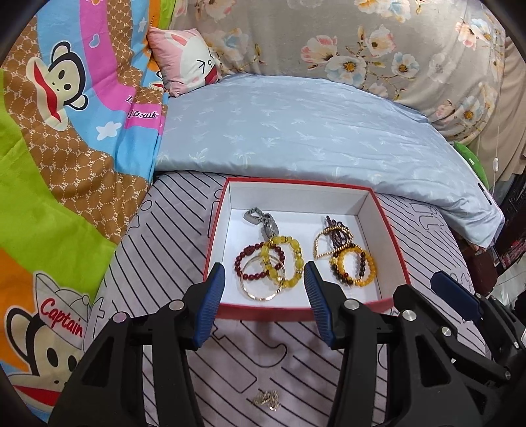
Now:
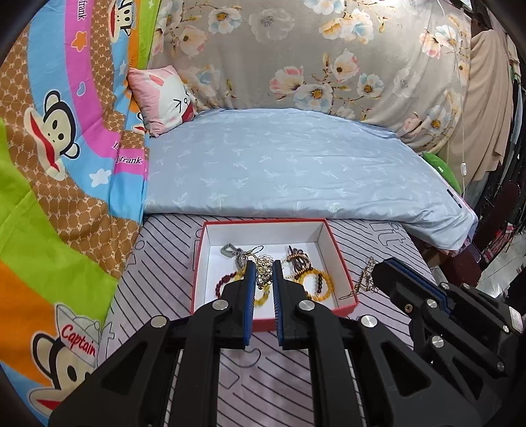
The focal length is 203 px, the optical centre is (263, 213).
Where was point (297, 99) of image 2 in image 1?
[329, 70]
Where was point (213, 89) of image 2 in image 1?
[239, 53]
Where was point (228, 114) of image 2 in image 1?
[255, 79]
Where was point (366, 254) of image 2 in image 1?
[409, 236]
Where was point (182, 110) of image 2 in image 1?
[206, 72]
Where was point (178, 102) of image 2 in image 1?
[202, 63]
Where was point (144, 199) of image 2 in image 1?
[156, 154]
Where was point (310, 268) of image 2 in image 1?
[351, 244]
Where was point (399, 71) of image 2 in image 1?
[435, 55]
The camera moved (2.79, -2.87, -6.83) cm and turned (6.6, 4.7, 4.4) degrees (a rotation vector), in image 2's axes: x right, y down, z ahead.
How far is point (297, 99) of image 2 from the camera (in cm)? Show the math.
Match in image 1: (329, 70)
Lens distortion: too large to triangulate
Depth ≈ 98.5 cm
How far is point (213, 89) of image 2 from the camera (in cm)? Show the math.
Match in image 1: (239, 53)
Lens distortion: too large to triangulate
Depth ≈ 92.5 cm
